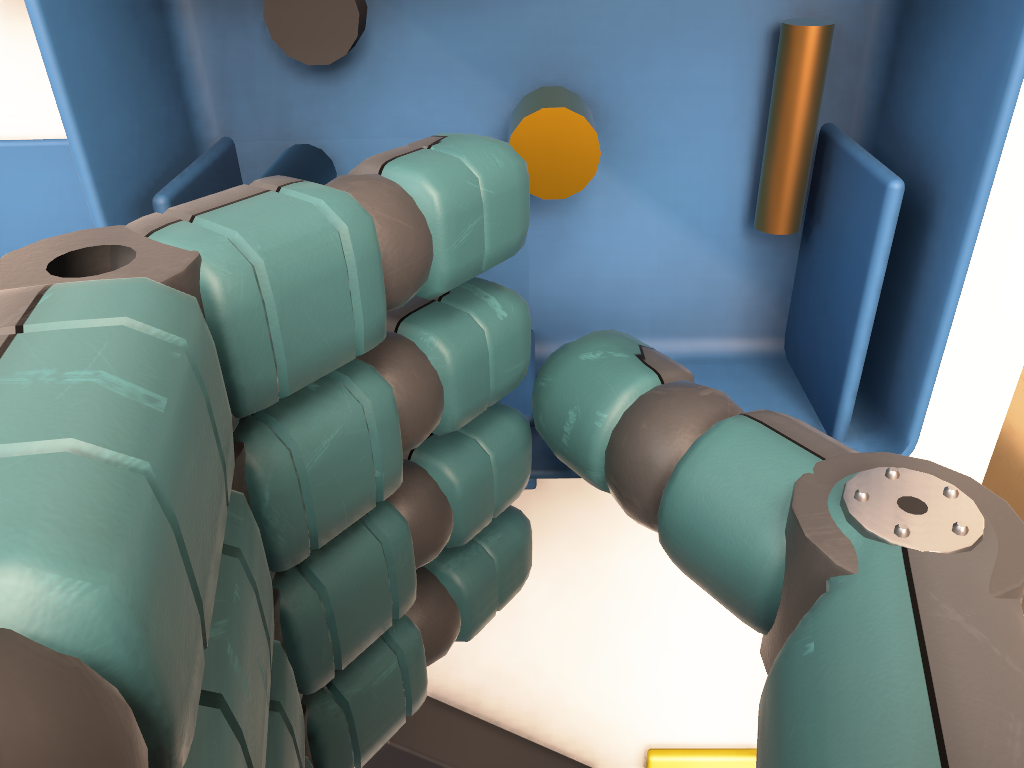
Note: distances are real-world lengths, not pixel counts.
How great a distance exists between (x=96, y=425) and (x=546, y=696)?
301mm

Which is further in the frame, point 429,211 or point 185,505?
point 429,211

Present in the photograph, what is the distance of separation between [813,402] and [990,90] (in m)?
0.088

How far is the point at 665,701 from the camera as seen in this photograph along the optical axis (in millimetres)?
336

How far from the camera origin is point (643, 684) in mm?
330

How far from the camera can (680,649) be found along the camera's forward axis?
12.56 inches

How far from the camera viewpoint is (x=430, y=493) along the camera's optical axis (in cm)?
15.5

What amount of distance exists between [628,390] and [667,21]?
10.2cm

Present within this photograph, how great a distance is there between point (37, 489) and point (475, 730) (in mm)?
310

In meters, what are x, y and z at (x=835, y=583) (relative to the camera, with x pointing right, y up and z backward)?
(0.042, -0.026, -0.106)

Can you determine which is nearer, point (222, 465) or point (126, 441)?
point (126, 441)

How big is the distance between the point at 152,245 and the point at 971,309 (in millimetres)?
227

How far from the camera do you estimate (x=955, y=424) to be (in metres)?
0.261

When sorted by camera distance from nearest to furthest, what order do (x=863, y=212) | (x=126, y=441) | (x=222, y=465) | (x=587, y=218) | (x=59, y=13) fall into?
(x=126, y=441) → (x=222, y=465) → (x=59, y=13) → (x=863, y=212) → (x=587, y=218)

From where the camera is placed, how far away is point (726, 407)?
14.4 cm

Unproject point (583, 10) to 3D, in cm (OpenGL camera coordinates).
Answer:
(1.7, 9.0, -19.6)

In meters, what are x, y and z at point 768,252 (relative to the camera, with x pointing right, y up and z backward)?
(0.072, 0.037, -0.228)

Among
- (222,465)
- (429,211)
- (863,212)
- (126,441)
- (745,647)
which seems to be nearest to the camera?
(126,441)

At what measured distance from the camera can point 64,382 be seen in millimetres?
70

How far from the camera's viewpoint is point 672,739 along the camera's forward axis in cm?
34.9

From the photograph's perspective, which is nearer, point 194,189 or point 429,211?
point 429,211

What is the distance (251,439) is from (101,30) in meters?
0.105

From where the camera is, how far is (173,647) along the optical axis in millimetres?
63
